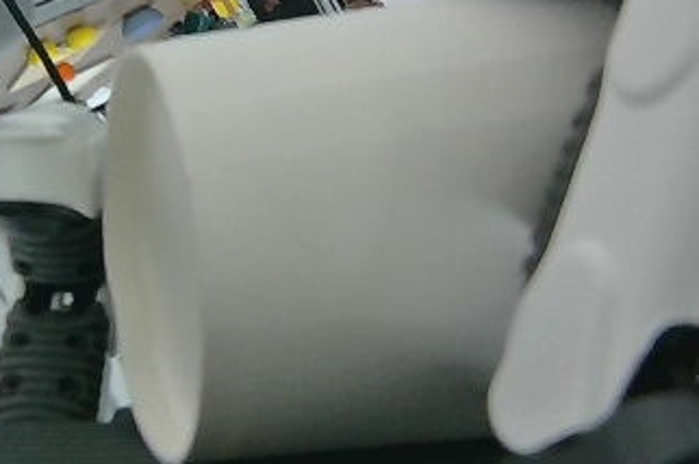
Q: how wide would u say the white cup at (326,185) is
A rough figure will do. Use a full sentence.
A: To fit around the white cup at (326,185), the fingers should spread 5 centimetres.
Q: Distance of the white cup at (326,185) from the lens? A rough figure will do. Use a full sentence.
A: From the lens, the white cup at (326,185) is about 10 centimetres away.
